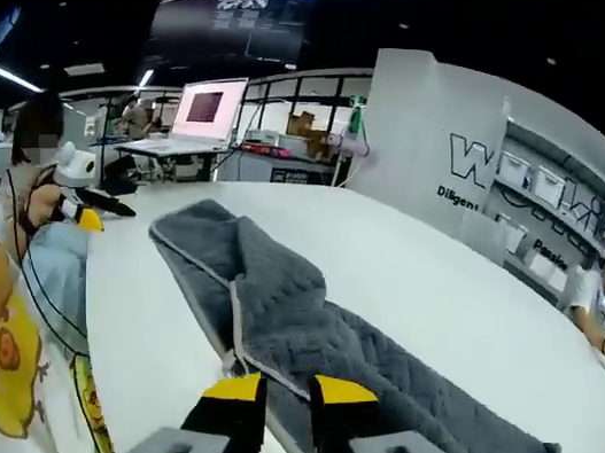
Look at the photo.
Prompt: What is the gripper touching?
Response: The yellow-tipped fingers are at the near edge of the grey cloth, but it isn't clear whether they are gripping it.

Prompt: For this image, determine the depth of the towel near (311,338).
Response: about 7.4 inches

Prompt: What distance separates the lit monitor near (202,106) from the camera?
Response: about 29.4 inches

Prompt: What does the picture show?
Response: A grey quilted cloth lies partly folded on a white table in a workspace, with yellow-tipped gripper fingers at the bottom edge.

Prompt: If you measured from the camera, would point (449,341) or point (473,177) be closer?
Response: point (449,341)

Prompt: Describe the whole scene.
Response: A wide-angle view shows a white table with a long, rumpled grey cloth on it and two yellow-tipped gripper fingers in front. On the left, a person sits beside another yellow-tipped device, and an open laptop with a lit screen stands behind the table. On the right are a white wall with dark lettering, shelves of white bins and part of another person.

